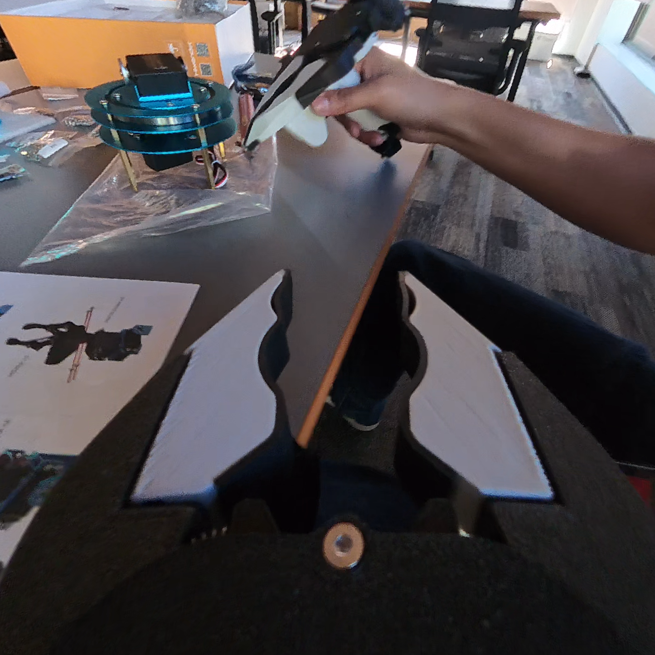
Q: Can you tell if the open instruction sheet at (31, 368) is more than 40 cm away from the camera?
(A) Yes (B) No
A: B
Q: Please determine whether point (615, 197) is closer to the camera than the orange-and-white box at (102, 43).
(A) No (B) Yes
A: B
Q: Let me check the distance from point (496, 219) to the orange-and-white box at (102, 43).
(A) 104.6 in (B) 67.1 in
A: B
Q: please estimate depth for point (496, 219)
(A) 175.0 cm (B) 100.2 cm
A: A
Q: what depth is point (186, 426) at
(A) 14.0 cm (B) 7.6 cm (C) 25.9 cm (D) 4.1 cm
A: B
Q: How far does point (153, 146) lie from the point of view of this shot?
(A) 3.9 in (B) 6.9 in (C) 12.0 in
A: C
